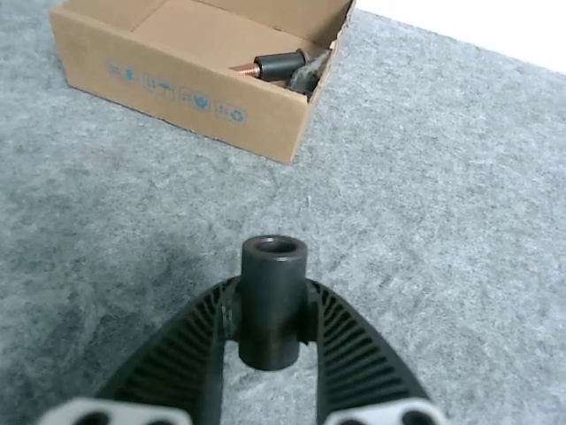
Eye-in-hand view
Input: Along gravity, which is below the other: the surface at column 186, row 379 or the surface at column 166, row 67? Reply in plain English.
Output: Of the surface at column 186, row 379 and the surface at column 166, row 67, the surface at column 166, row 67 is lower.
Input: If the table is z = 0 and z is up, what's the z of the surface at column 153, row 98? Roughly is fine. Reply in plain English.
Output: The surface at column 153, row 98 is 17 mm above the table.
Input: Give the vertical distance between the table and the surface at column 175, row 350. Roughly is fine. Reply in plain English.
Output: Relative to the table, the height of the surface at column 175, row 350 is 85 mm.
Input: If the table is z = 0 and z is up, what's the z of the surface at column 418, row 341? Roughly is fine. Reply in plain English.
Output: Measured up from the table, the surface at column 418, row 341 is at 0 mm.
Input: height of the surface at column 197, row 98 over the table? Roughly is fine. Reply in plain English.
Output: Relative to the table, the height of the surface at column 197, row 98 is 28 mm.
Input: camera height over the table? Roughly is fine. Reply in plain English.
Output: The lens's height over the table is 181 mm.
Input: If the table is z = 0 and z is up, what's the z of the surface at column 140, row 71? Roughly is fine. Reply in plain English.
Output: Measured up from the table, the surface at column 140, row 71 is at 33 mm.
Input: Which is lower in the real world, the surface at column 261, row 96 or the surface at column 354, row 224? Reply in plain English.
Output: Of the surface at column 261, row 96 and the surface at column 354, row 224, the surface at column 354, row 224 is lower.
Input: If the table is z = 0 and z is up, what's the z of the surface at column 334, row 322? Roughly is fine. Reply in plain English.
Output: Measured up from the table, the surface at column 334, row 322 is at 83 mm.
